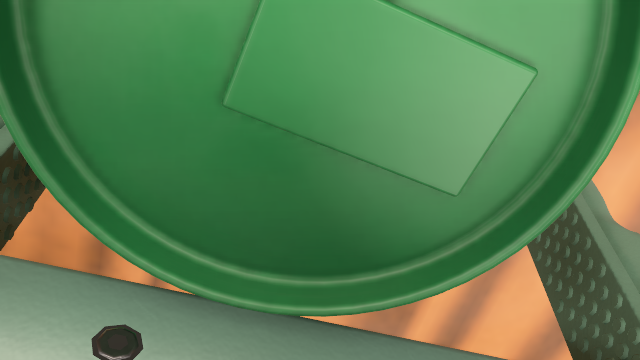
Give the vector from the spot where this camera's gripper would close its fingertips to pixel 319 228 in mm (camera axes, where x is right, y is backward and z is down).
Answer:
(-1, 91, 17)

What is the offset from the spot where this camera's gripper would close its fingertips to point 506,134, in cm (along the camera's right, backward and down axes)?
(1.6, 9.7, 0.8)

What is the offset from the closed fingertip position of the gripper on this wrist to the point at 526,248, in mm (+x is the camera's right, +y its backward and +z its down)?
(71, -57, 36)

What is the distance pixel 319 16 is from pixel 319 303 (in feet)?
0.10

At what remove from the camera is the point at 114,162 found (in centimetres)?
5.7

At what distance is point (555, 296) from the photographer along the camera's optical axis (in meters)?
0.13

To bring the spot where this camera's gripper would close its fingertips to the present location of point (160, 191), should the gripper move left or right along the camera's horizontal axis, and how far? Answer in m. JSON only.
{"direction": "left", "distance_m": 0.017}

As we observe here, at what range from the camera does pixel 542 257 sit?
0.14m

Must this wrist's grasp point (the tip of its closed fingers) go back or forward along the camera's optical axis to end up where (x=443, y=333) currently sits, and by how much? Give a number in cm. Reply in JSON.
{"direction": "forward", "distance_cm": 7.8}

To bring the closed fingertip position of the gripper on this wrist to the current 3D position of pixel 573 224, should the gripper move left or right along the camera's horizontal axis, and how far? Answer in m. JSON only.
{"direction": "right", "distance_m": 0.055}

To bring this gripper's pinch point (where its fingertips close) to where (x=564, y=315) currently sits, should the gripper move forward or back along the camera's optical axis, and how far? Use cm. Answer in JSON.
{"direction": "back", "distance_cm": 2.5}

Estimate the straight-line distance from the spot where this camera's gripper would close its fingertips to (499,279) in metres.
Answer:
0.10

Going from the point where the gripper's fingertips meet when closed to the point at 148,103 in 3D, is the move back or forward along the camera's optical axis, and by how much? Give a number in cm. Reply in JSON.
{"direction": "back", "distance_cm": 9.8}

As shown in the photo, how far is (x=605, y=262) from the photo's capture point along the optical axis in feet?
0.39

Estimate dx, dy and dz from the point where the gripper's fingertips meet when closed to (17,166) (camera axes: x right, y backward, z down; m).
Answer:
(-0.054, 0.048, 0.010)

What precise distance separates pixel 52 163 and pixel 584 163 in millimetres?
48

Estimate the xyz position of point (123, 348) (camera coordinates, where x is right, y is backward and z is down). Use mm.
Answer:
(-19, -57, 16)

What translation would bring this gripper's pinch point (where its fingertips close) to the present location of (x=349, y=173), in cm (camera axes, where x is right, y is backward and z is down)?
(0.1, 9.5, 1.2)

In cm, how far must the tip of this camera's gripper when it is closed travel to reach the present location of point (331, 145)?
9.8

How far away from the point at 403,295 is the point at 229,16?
0.106 feet
